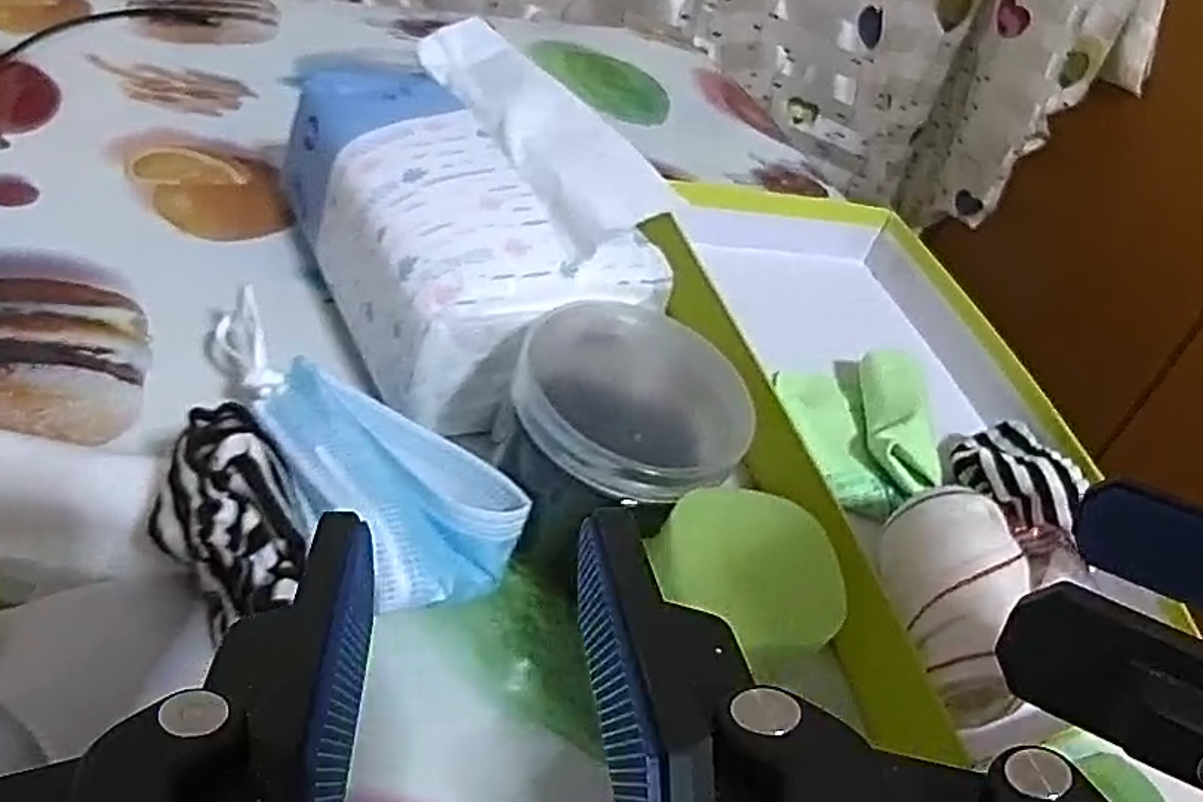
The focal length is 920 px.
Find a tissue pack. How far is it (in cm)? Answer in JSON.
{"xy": [442, 254], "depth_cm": 26.6}
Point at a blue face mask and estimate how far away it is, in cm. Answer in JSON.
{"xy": [442, 515], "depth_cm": 23.6}
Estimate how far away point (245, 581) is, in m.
0.187
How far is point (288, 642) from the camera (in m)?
0.092
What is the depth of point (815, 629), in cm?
19.6
